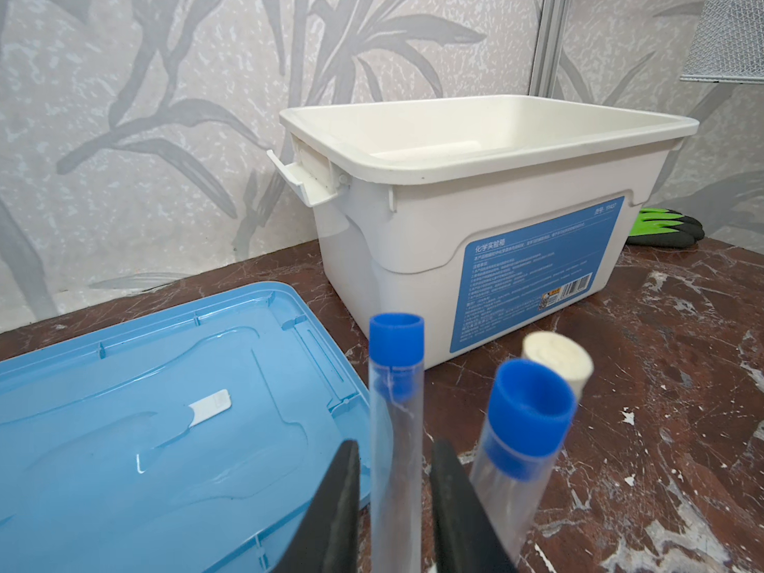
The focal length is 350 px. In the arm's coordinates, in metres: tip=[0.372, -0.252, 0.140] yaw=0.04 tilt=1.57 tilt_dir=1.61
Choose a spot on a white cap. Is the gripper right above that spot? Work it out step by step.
White cap: at (551, 343)
Where the gripper would land: (393, 462)
Gap right in the picture ≈ 0.038 m
Gap up in the picture ≈ 0.003 m
Picture right, in the arm's axes = (cos(yaw), sin(yaw)) = (cos(0.04), sin(0.04)) = (0.999, 0.040)
Picture up, in the arm's axes = (-sin(yaw), cos(yaw)) = (-0.040, 0.999)
Move = gap right × picture right + gap up × picture up = 0.038 × (0.999, 0.040) + 0.003 × (-0.040, 0.999) = (0.038, 0.005) m
Target = tip + move = (0.372, -0.252) + (0.038, 0.005) = (0.410, -0.247) m
Length of the move = √(0.038² + 0.005²) = 0.038 m
Lined up (within 0.02 m)? 0.038 ≥ 0.02, so no
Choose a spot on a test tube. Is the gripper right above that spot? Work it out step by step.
Test tube: at (395, 330)
Where the gripper would land: (393, 462)
Gap right in the picture ≈ 0.001 m
Gap up in the picture ≈ 0.010 m
Picture right, in the arm's axes = (cos(yaw), sin(yaw)) = (cos(0.04), sin(0.04)) = (0.999, 0.040)
Picture up, in the arm's axes = (-sin(yaw), cos(yaw)) = (-0.040, 0.999)
Move = gap right × picture right + gap up × picture up = 0.001 × (0.999, 0.040) + 0.010 × (-0.040, 0.999) = (0.001, 0.010) m
Target = tip + move = (0.372, -0.252) + (0.001, 0.010) = (0.373, -0.242) m
Length of the move = √(0.001² + 0.010²) = 0.010 m
Lined up (within 0.02 m)? 0.010 < 0.02, so yes
